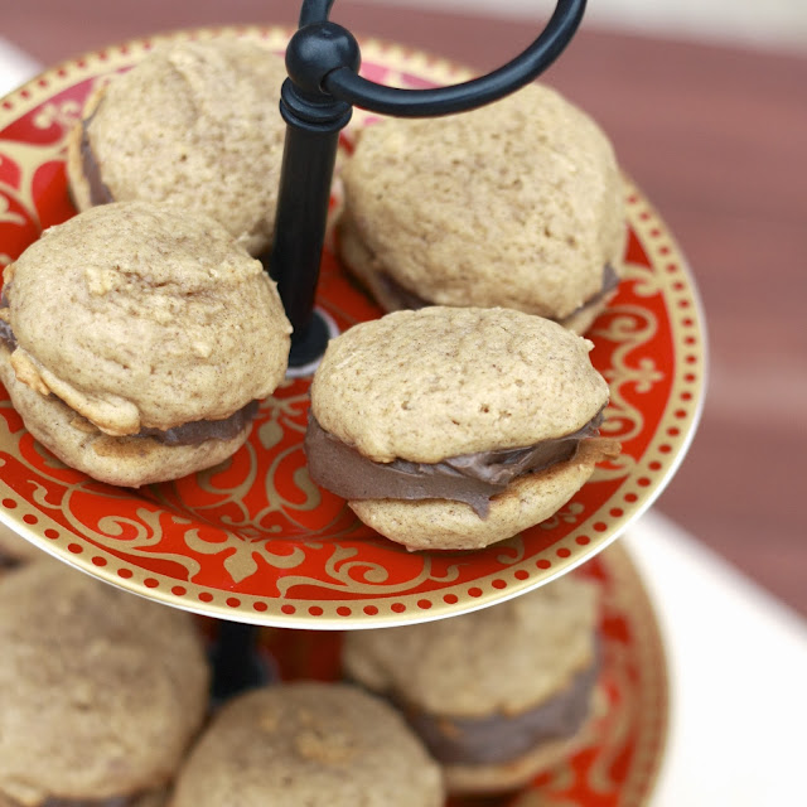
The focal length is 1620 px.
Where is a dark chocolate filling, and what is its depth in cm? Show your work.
Location: (434, 477)
Opposite edges: (310, 474), (598, 431)
Span in the image = √((598 − 310)² + (474 − 431)²) = 291 px
Physical span ≈ 6.2 cm
Distance from the camera = focal length × physical span ÷ span in the image = 1620 × 6.2 ÷ 291 = 34.5 cm
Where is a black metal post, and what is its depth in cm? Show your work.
Location: (308, 175)
Opposite edges: (293, 365), (320, 24)
Span in the image = √((320 − 293)² + (365 − 24)²) = 342 px
Physical span ≈ 7.5 cm
Distance from the camera = focal length × physical span ÷ span in the image = 1620 × 7.5 ÷ 342 = 35.5 cm
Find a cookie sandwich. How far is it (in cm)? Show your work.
Location: (457, 423)
Opposite edges: (308, 433), (603, 410)
Span in the image = √((603 − 308)² + (433 − 410)²) = 296 px
Physical span ≈ 6.3 cm
Distance from the camera = focal length × physical span ÷ span in the image = 1620 × 6.3 ÷ 296 = 34.5 cm
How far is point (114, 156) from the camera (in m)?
0.382
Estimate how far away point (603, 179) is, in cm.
39.5
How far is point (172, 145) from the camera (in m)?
0.381
